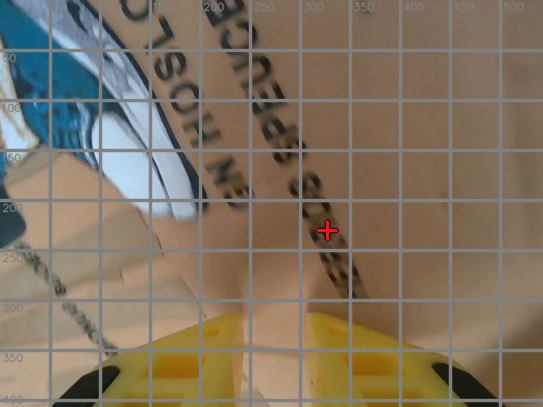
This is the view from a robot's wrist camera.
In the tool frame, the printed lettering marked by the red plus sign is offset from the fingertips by 13 mm right, 31 mm up and 3 mm forward.
